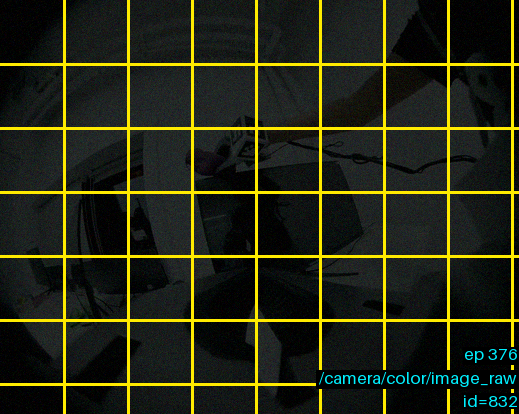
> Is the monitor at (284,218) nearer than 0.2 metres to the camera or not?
No
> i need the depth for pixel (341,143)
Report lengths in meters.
Approximately 0.822 metres
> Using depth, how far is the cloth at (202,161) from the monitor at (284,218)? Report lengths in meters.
Approximately 0.304 metres
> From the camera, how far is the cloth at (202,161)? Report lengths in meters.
Approximately 0.323 metres
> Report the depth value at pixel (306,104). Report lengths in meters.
Approximately 0.921 metres
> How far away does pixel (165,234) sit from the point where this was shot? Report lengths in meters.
Approximately 0.611 metres
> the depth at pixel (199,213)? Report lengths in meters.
Approximately 0.692 metres
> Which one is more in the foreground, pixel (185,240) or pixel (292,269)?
Pixel (292,269)
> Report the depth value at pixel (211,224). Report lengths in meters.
Approximately 0.338 metres
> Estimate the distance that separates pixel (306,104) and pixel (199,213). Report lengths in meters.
Approximately 1.320 metres
